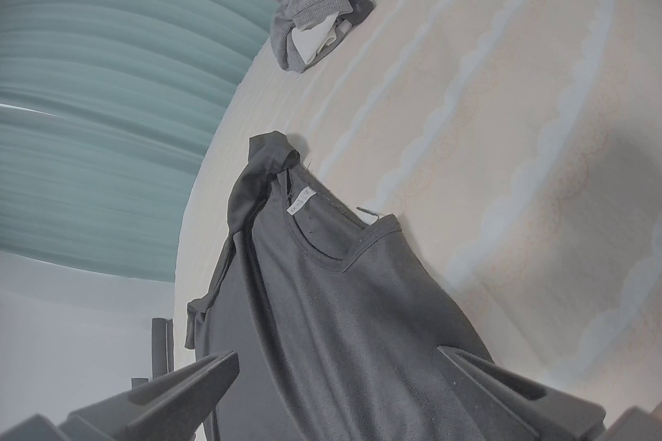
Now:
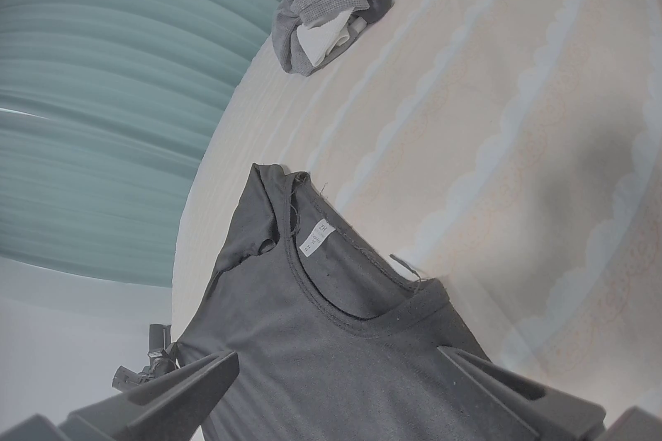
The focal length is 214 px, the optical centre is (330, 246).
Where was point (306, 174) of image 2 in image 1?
[297, 153]
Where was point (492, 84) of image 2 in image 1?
[440, 68]
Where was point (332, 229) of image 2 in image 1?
[314, 193]
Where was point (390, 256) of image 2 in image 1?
[356, 208]
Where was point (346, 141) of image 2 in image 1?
[328, 124]
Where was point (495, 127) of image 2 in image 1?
[439, 100]
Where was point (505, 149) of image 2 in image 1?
[445, 115]
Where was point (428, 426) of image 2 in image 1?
[389, 349]
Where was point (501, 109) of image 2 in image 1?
[444, 86]
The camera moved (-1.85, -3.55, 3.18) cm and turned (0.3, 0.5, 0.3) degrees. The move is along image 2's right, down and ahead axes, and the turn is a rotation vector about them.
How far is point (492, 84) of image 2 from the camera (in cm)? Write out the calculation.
Same point in image 1: (440, 68)
Lens distortion: too large to triangulate
Depth ≈ 9.3 cm
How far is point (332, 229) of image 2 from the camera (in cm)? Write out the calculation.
Same point in image 1: (314, 193)
Lens distortion: small
Corrected for the turn = (314, 193) rotated by (-0.3, -0.5, -0.3) degrees = (312, 194)
Parallax in y = 194 − 229 = -35 px
Pixels from centre = 194 − 246 = -52 px
Depth = (focal length × move down − pixels from centre × move ahead) ÷ parallax = (214 × (-3.55) − (-52) × 3.18) ÷ (-35) = (-759.7 − (-165.36)) ÷ (-35) = -594.34 ÷ (-35) = 17.0 cm
